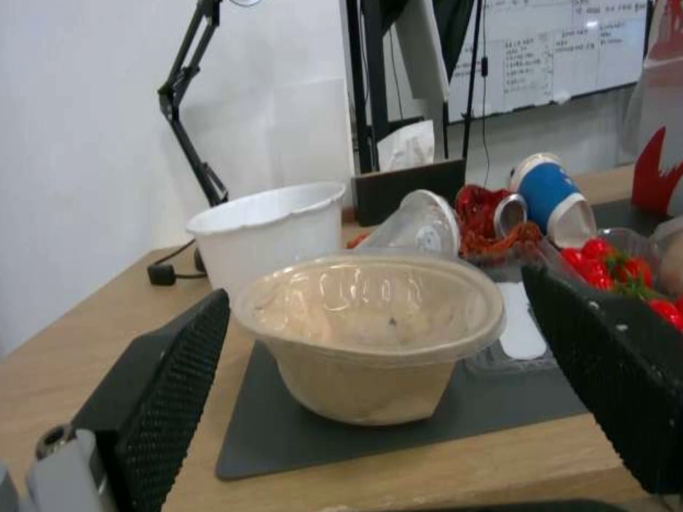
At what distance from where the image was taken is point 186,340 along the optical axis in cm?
9.4

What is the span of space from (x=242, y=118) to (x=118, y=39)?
0.275 meters

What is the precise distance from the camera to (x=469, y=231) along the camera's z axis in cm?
50.7

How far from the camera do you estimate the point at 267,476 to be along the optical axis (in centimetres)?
22.8

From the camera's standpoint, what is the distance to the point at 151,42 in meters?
0.733

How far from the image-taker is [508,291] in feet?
1.213

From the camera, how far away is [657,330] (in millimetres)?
80

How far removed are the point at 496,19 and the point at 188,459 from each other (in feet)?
8.978

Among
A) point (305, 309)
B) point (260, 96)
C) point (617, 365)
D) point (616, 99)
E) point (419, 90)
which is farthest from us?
point (616, 99)

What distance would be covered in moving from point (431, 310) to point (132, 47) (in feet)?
2.517

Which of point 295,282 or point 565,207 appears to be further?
point 565,207

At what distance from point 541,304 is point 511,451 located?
136mm

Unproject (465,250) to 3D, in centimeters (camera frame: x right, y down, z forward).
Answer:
(15.9, -0.5, 45.2)

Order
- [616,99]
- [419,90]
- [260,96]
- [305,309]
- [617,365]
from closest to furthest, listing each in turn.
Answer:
[617,365] → [305,309] → [260,96] → [419,90] → [616,99]

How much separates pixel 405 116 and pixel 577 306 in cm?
272.4

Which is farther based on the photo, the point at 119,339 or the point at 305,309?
the point at 119,339

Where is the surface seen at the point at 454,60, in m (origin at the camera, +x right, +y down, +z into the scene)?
(0.412, -0.531, 1.283)

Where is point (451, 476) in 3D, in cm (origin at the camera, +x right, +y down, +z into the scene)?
(6.5, 9.7, 20.7)

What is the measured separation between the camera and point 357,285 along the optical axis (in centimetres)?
32.3

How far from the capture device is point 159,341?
9.0 cm

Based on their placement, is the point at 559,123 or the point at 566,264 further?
the point at 559,123

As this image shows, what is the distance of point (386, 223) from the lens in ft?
1.333

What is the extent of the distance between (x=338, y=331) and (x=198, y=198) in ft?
1.996
